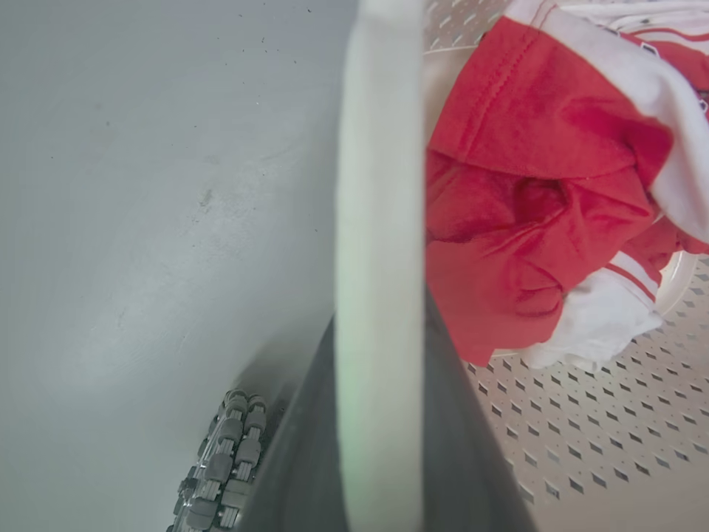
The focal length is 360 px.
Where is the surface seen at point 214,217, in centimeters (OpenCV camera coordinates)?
(-15.6, -5.5, 42.4)

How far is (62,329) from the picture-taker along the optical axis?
0.44m

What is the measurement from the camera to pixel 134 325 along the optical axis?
44.2 cm

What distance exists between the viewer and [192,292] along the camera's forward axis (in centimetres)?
43.9

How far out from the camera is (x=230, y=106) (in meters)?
0.40

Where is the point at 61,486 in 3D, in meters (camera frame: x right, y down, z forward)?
(-0.363, 0.274, 0.474)

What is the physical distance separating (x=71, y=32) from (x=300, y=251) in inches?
12.51

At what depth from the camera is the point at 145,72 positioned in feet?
1.26

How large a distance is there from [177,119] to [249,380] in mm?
310

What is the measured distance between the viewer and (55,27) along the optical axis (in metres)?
0.37

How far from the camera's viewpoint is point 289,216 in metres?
0.43

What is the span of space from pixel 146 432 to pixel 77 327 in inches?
5.84

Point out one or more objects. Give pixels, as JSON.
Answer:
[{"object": "perforated wall", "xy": [626, 444]}]

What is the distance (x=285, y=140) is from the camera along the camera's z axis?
0.41 metres

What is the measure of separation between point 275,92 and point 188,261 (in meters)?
0.21
